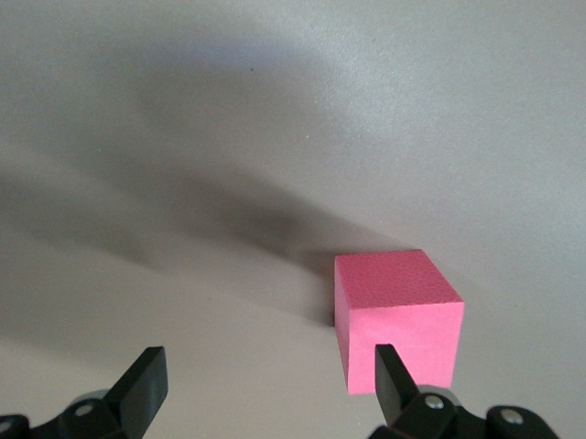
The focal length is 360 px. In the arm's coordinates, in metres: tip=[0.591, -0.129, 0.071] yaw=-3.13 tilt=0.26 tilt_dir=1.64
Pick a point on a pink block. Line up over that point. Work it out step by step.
Pink block: at (396, 299)
Going straight down, the gripper lands at: (275, 265)
Error right in the image ≈ 0.063 m
Error up in the image ≈ 0.009 m, ignoring height (the point only appears below the landing spot because of the viewpoint)
Image right, in the arm's axes = (cos(yaw), sin(yaw)) = (cos(-3.13), sin(-3.13)) = (-1.000, -0.012)
Image up, in the arm's axes = (-sin(yaw), cos(yaw)) = (0.012, -1.000)
Move = error right · image right + error up · image up = 0.063 · (-1.000, -0.012) + 0.009 · (0.012, -1.000) = (-0.063, -0.010) m
New position = tip + move = (0.591, -0.129) + (-0.063, -0.010) = (0.528, -0.139) m
Length of the move = √((-0.063)² + (-0.010)²) = 0.064 m
Lined up already (within 0.02 m)? 0.064 ≥ 0.02, so no
